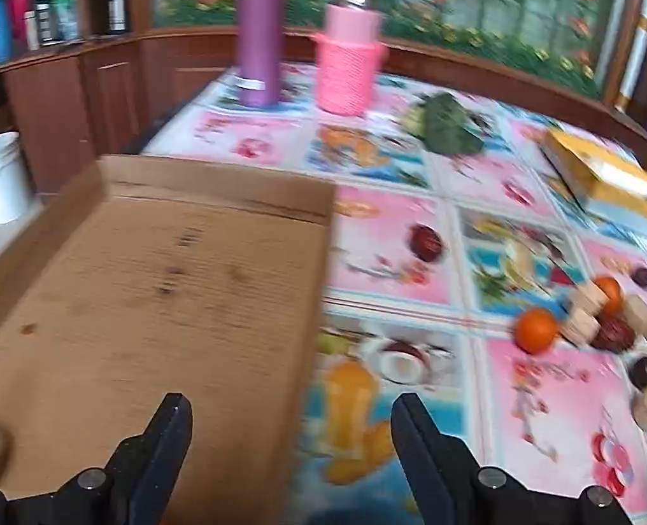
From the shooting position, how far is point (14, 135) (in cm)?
134.6

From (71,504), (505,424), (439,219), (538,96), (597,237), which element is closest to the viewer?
(71,504)

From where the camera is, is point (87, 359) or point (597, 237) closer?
point (87, 359)

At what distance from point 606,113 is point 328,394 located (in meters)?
1.60

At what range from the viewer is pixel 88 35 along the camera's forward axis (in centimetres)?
112.5

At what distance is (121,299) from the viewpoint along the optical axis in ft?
0.72

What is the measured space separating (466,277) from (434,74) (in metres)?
1.16

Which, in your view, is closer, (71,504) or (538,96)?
(71,504)

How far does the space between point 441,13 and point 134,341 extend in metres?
1.43

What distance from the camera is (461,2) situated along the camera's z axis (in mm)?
1107

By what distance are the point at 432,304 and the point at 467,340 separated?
0.04 metres

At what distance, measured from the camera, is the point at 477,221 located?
1.100 feet

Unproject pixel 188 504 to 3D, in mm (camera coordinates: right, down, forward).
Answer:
(-57, 105, 139)

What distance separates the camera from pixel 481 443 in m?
0.18

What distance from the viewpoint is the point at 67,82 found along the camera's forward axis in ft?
3.62

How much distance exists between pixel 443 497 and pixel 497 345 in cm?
18.5

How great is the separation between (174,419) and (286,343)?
119mm

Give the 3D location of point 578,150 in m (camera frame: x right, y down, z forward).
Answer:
(0.405, -0.184, 0.507)

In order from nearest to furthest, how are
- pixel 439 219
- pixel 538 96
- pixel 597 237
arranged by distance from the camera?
pixel 439 219 → pixel 597 237 → pixel 538 96

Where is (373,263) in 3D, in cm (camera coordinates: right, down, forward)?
(3.6, 0.1, 27.9)

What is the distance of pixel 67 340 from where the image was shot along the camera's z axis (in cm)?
19.1

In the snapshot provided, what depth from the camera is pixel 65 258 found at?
24.2 cm

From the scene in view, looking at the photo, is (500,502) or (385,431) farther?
(385,431)
